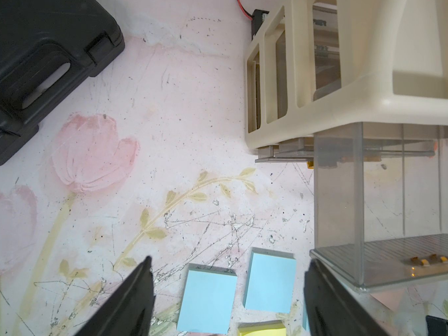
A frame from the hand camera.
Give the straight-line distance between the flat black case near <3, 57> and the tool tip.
Something like 32.9 centimeters.

